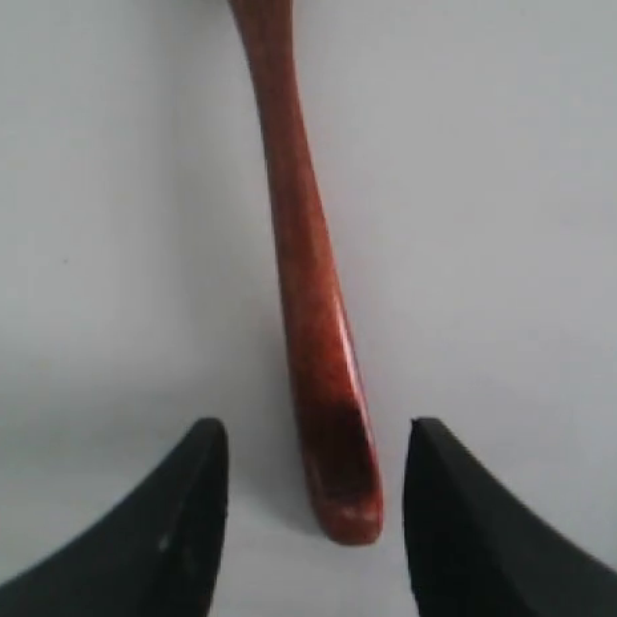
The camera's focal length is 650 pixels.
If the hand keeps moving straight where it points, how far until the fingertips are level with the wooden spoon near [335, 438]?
1.1 cm
